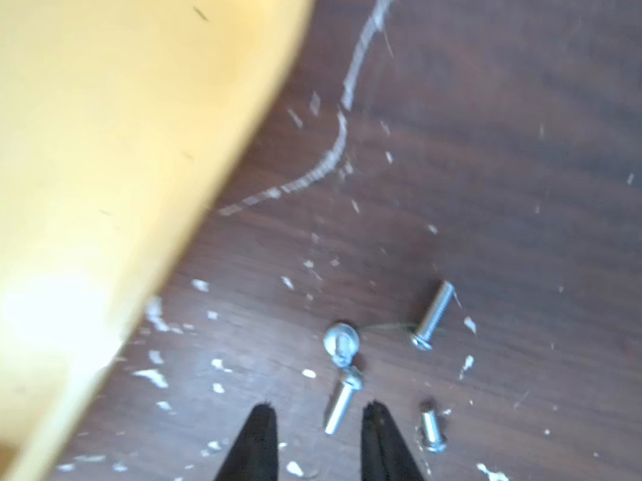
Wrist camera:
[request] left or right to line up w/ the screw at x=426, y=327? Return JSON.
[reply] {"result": "right"}
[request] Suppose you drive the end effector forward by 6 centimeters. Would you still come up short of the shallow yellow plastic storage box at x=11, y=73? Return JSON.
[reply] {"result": true}
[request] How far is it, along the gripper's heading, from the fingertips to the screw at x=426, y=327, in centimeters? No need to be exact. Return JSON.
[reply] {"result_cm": 5}
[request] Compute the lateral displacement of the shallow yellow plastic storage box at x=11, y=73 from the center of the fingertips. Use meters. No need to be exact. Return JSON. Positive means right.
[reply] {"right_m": -0.10}
